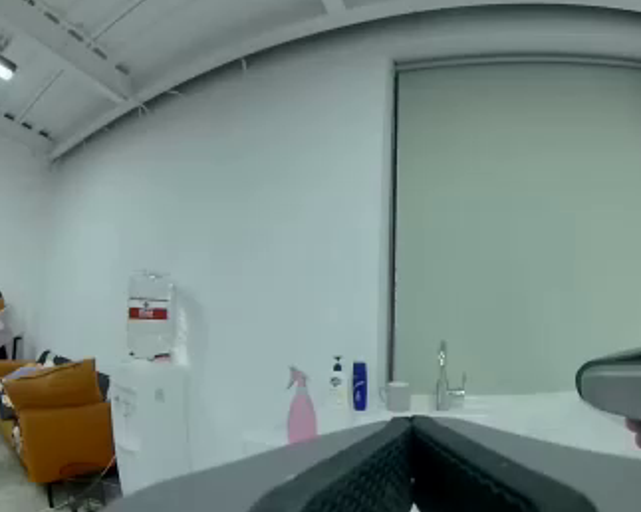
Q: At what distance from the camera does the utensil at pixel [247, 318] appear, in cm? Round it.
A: No utensil in view
Q: Can you tell how much farther the camera is from point [157, 58] than from point [308, 225], in cm? Round it.
A: About 67 centimeters
